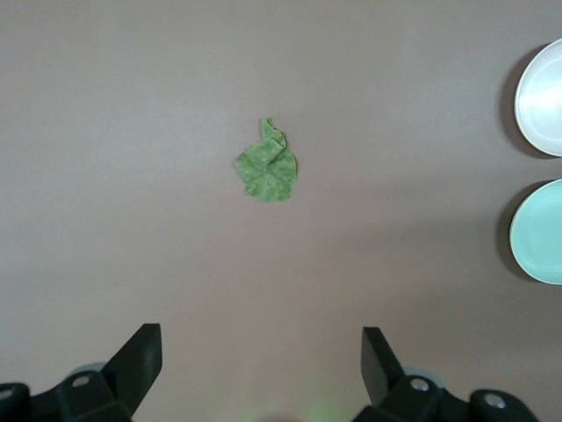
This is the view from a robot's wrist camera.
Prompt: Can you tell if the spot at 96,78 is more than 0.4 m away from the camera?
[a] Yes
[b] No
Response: [a] Yes

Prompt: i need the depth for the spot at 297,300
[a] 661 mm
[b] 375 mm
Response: [a] 661 mm

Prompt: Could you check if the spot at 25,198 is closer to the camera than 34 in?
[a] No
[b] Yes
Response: [b] Yes

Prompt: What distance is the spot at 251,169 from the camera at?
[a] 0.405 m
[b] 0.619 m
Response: [b] 0.619 m

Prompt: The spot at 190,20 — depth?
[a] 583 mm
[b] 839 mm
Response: [a] 583 mm

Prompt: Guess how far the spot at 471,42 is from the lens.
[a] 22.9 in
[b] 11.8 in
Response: [a] 22.9 in

